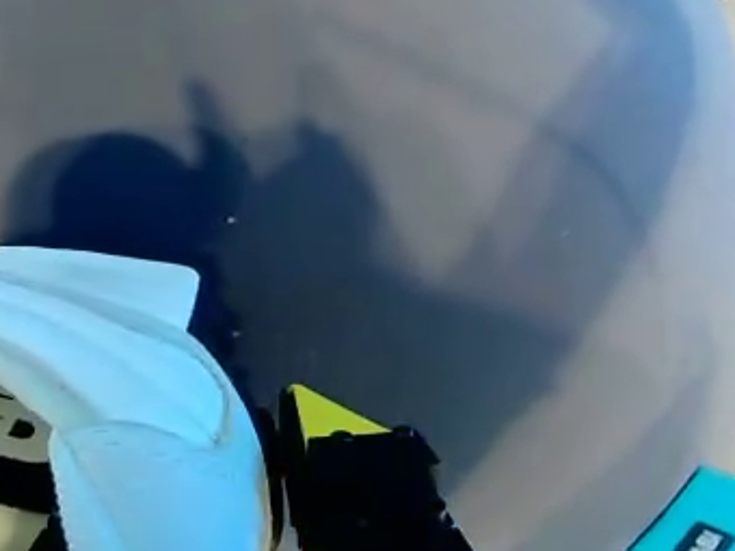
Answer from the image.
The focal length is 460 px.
The spot at pixel (429, 29) lies at roughly 7 inches from the camera.
The spot at pixel (599, 392) and the spot at pixel (418, 221) differ in depth, and the closer of them is the spot at pixel (418, 221).
The distance from the camera to the spot at pixel (39, 16) is 4 inches.
The camera's distance to the spot at pixel (563, 495) comes out to 10 inches.
Going straight from the spot at pixel (39, 16) to the spot at pixel (418, 221) covers 7 inches.
From the spot at pixel (563, 495) to the spot at pixel (169, 184) it is 11 inches.
